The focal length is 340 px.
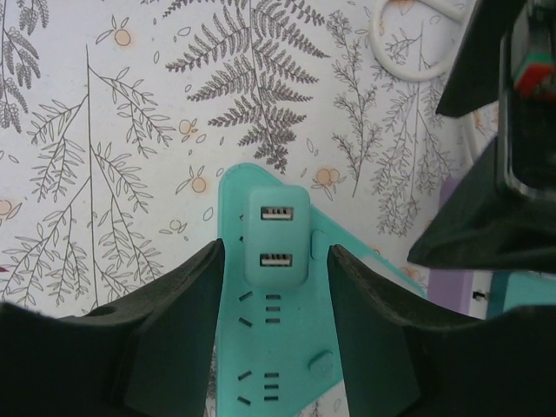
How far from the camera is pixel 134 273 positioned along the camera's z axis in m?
0.19

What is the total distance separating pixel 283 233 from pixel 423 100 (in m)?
0.17

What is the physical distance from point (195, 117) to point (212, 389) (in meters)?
0.16

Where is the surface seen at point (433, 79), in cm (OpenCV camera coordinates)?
(11.4, -9.4, 25.0)

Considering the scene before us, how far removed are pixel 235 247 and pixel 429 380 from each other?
12.5cm

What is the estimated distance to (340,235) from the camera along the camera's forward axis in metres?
0.18

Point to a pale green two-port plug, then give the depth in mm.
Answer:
(276, 239), 153 mm

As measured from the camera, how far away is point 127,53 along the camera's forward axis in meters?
0.18

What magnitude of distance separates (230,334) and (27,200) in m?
0.12

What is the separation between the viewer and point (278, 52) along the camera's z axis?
0.21 meters

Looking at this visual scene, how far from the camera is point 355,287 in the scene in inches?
3.71

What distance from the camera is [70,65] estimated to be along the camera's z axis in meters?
0.18

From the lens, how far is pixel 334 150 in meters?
0.23

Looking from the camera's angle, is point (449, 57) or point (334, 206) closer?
point (334, 206)

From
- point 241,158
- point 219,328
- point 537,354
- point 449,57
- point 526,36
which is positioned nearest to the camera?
point 537,354

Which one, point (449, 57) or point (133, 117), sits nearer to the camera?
point (133, 117)

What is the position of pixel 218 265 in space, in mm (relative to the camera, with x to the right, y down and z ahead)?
(-24, 23, 134)

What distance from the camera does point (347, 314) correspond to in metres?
0.10
